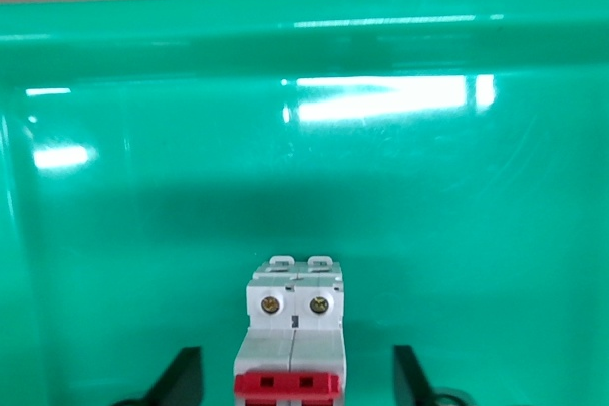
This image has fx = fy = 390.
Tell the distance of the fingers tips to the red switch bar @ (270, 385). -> 4.2 centimeters.
